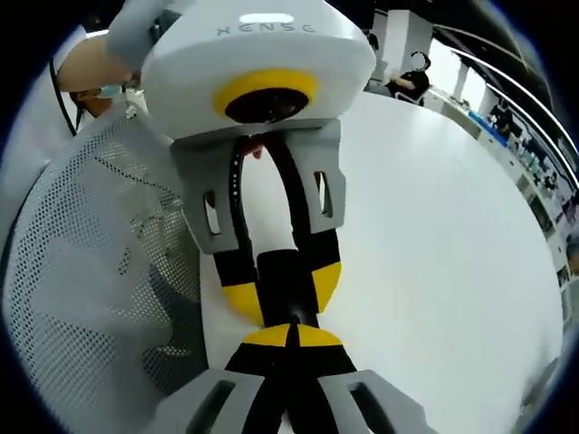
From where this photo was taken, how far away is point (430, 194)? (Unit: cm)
Roughly 23.5cm
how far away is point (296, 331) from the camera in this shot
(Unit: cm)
Roughly 9.7cm
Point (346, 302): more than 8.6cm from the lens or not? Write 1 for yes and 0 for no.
1
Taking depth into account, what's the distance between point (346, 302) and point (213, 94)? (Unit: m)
Roughly 0.163m
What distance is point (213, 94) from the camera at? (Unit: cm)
Roughly 3.5cm
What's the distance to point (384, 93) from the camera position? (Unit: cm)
Roughly 137.1cm
